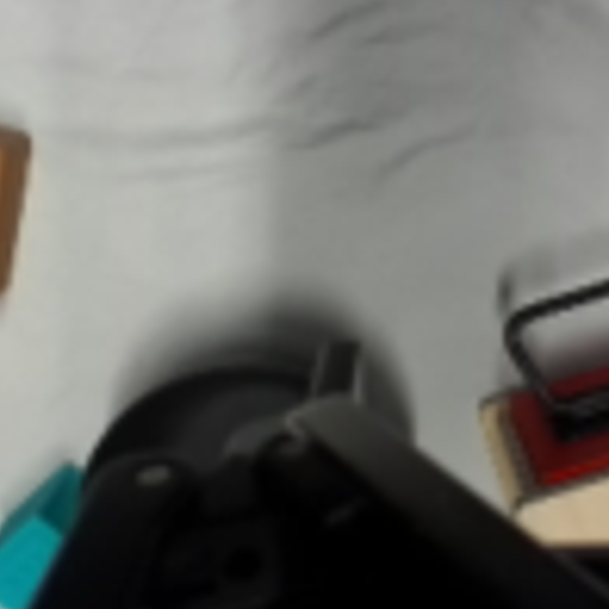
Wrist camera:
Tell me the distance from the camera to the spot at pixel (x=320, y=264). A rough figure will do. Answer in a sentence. I'd say 428mm.
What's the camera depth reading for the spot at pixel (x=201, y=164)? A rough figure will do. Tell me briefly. 412mm or so.
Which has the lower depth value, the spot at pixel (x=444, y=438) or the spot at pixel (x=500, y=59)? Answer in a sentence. The spot at pixel (x=500, y=59) is closer to the camera.
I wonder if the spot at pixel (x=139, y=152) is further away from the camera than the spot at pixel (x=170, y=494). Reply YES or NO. YES.
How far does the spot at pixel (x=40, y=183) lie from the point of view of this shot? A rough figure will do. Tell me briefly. Depth: 419mm.
